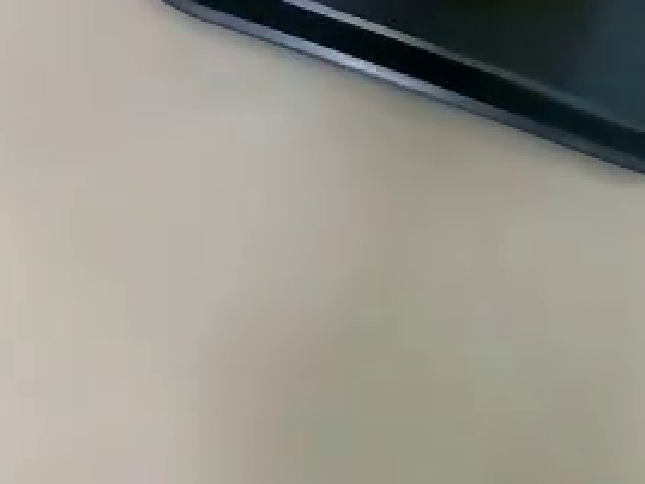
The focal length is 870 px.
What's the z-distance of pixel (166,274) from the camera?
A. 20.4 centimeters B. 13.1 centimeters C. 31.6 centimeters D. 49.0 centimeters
C.
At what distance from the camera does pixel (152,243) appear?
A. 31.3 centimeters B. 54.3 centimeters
A.
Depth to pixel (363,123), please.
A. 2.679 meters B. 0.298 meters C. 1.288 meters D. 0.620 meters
B.
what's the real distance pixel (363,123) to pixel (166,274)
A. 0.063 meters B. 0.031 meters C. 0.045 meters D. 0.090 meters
D.
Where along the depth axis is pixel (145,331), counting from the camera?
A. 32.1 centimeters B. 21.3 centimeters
A.
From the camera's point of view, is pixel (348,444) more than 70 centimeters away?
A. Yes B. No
B.
